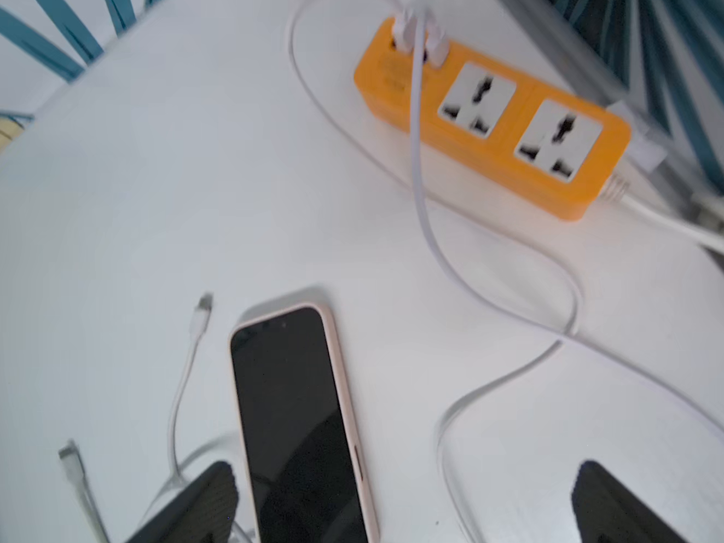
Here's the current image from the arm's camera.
1. Along the approach direction, how far must the gripper still advance to reach the orange power strip?
5.9 inches.
2. To point directly at the orange power strip, which way does the arm need to shift in the wrist camera view, upward or downward?
Up.
3. Report the phone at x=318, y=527's offset above or below the gripper's aim line in the gripper frame.
Down: 5.7 inches.
4. Would the hand remain short of the phone following a 7 inches forward move along its axis? Yes or no?
No.
5. Is the orange power strip positioned to the left or right of the gripper in this frame?
Right.
